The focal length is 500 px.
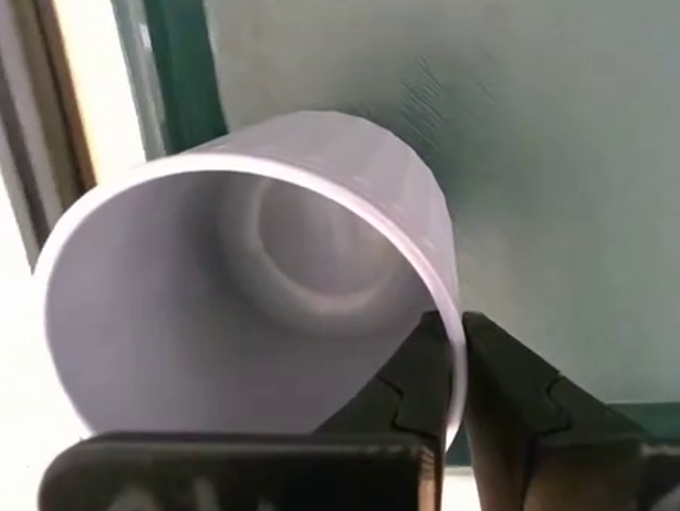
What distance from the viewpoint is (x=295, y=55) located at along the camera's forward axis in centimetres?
17.3

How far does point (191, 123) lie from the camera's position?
0.595 feet

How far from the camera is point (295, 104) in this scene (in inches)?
6.98

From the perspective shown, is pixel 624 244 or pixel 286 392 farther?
pixel 624 244

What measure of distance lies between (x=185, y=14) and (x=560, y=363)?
18.7 cm

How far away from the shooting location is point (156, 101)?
0.573 feet

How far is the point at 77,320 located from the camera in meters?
0.119

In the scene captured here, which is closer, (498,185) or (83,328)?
(83,328)

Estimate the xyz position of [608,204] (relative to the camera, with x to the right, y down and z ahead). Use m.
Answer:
(0.098, -0.019, 0.169)

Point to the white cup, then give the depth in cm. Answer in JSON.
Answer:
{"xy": [252, 277], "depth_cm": 18.1}

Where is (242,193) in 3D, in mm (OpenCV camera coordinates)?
(-32, -21, 172)

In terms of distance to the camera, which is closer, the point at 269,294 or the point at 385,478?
the point at 385,478

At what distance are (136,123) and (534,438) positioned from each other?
0.164 m

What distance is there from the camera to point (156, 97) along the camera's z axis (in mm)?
174

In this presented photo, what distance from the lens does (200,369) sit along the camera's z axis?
0.147 metres

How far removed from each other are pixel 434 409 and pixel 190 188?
10.3cm

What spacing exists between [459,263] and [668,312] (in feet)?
0.275

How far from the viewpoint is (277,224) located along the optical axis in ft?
0.594
